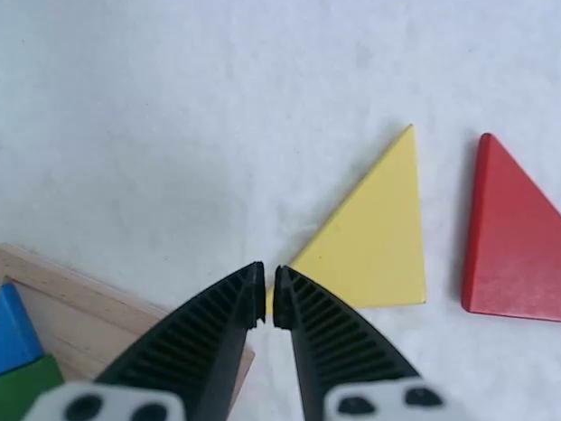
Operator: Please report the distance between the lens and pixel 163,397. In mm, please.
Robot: I'd estimate 76 mm.
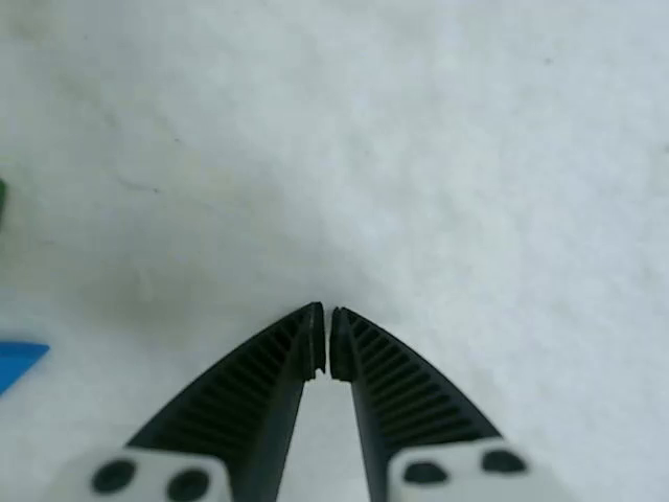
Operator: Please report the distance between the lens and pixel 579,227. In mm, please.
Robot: I'd estimate 113 mm.
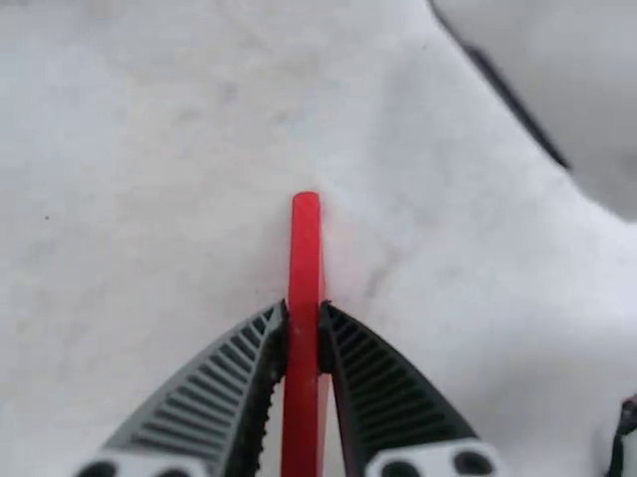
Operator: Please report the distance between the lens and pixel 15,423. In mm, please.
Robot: I'd estimate 160 mm.
